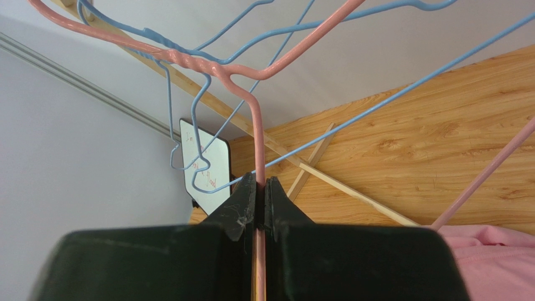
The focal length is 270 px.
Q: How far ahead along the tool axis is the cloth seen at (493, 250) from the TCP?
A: 4.3 centimeters
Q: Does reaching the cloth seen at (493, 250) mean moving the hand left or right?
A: right
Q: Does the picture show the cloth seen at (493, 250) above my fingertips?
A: no
